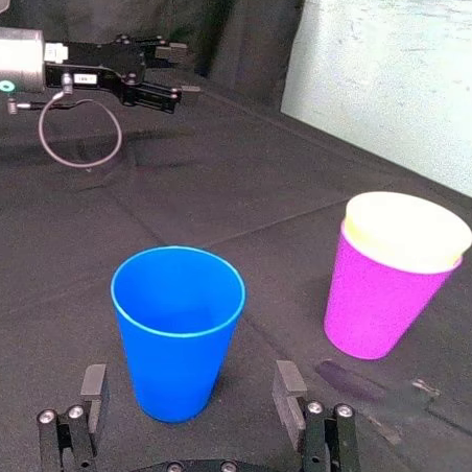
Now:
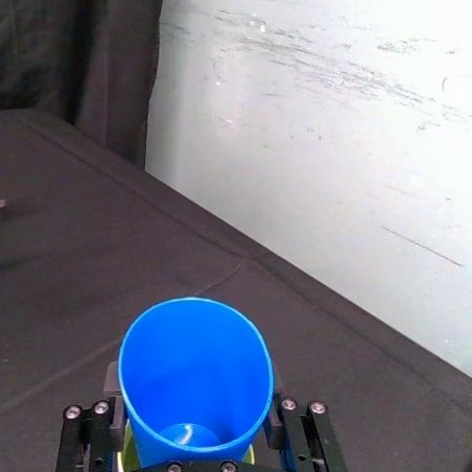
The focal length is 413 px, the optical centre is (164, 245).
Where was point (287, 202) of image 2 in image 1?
[421, 160]
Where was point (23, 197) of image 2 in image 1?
[180, 124]
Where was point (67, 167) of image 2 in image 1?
[214, 107]
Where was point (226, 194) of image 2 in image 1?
hidden
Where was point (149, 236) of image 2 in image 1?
[300, 156]
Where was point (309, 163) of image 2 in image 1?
[452, 117]
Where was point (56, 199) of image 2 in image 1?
[210, 127]
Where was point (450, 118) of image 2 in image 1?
out of view
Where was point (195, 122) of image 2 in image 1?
[324, 87]
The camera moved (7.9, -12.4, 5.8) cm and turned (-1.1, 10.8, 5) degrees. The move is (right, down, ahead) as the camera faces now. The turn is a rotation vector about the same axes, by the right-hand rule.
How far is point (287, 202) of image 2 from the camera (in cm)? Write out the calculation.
In image 1: (421, 160)
Lens distortion: small
Corrected for the turn = (421, 160) rotated by (1.1, -10.8, -5) degrees = (317, 143)
Shift in y = 143 - 202 = -59 px
Pixels from centre = 143 - 245 = -102 px
Depth = (focal length * move down - pixels from centre * move ahead) / shift = (413 * (-12.4) - (-102) * 5.8) / (-59) = (-5121.2 - (-591.6)) / (-59) = -4529.6 / (-59) = 76.8 cm
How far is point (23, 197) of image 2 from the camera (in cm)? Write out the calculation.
In image 1: (180, 124)
Lens distortion: small
Corrected for the turn = (180, 124) rotated by (1.1, -10.8, -5) degrees = (90, 116)
Shift in y = 116 - 197 = -81 px
Pixels from centre = 116 - 245 = -129 px
Depth = (focal length * move down - pixels from centre * move ahead) / shift = (413 * (-12.4) - (-129) * 5.8) / (-81) = (-5121.2 - (-748.2)) / (-81) = -4373 / (-81) = 54.0 cm
